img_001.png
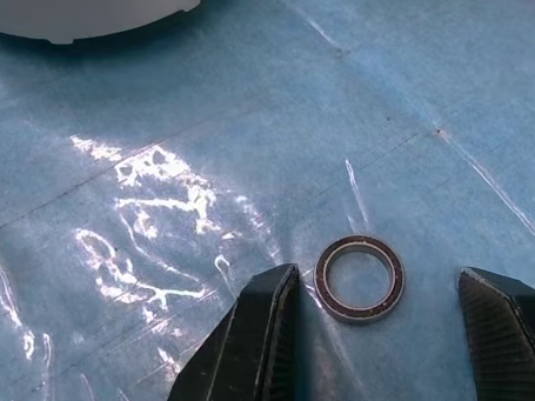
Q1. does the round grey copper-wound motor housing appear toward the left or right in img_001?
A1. right

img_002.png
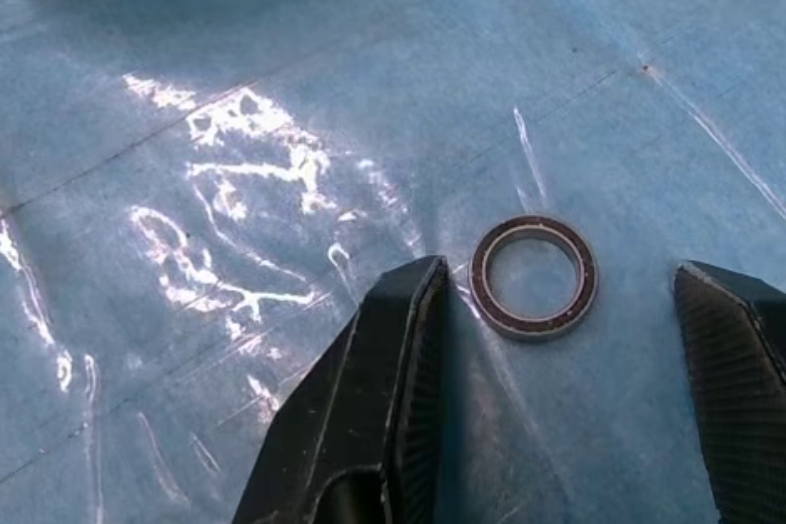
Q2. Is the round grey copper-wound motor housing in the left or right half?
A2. right

